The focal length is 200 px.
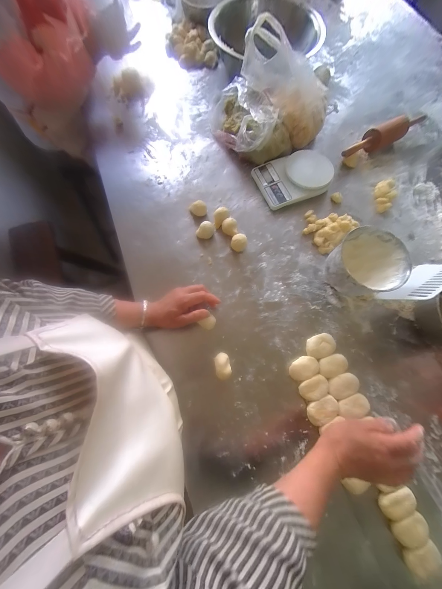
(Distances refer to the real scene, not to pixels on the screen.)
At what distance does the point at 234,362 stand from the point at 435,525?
0.47 meters

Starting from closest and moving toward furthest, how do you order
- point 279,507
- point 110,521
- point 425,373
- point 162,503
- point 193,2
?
point 110,521
point 162,503
point 279,507
point 425,373
point 193,2

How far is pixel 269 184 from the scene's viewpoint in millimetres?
574

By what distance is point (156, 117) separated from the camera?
64.6 centimetres

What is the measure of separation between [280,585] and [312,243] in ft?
1.93

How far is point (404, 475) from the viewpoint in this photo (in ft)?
0.98

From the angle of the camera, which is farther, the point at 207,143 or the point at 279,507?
the point at 207,143

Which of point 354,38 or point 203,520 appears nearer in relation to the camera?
point 203,520

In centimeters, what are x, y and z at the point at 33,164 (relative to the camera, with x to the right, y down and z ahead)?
(-74.8, -51.6, 79.3)

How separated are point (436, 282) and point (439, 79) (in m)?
0.89

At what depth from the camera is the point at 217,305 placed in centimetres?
48.6

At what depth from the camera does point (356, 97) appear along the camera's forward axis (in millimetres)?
705

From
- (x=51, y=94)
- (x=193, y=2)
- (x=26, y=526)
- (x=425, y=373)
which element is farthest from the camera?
(x=193, y=2)

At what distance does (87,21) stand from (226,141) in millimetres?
508

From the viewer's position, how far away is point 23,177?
0.83m

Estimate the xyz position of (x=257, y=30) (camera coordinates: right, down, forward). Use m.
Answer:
(0.087, -0.635, 0.478)

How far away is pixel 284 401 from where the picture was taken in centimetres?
43.4

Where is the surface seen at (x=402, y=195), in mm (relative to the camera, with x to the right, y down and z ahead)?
(534, -293, 588)

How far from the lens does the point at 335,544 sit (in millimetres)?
360

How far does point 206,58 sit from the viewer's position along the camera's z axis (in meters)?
0.69

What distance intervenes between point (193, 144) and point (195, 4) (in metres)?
0.55

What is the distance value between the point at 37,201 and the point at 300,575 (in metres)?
1.36

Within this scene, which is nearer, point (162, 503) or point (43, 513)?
point (43, 513)
